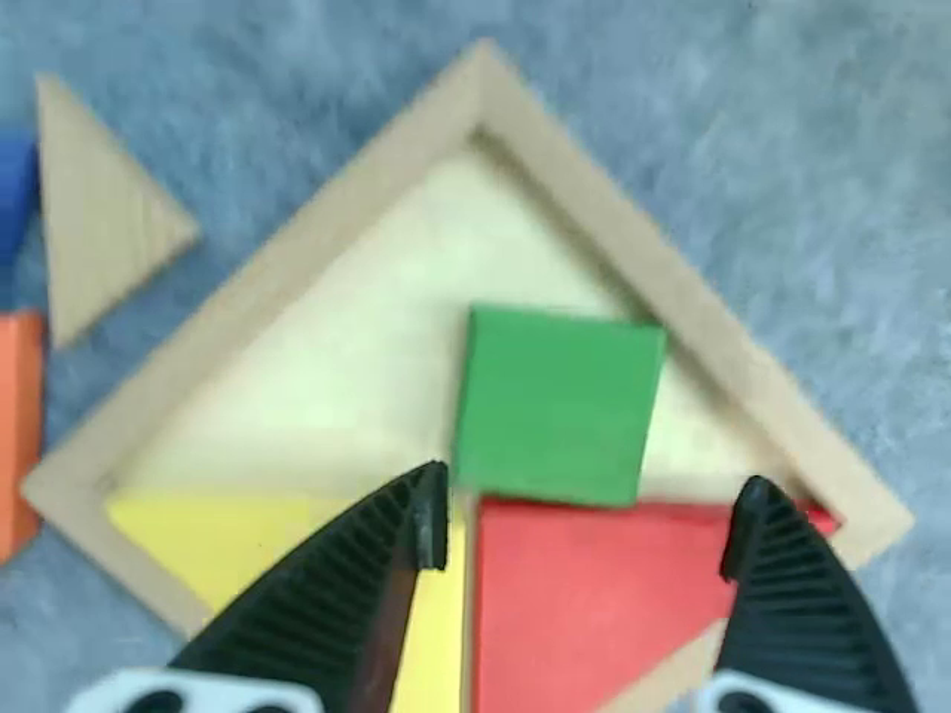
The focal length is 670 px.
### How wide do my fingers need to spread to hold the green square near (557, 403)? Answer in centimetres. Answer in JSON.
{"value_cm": 4}

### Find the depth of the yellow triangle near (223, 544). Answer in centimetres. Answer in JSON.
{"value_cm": 13}

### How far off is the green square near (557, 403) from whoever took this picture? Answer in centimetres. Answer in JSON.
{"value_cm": 12}

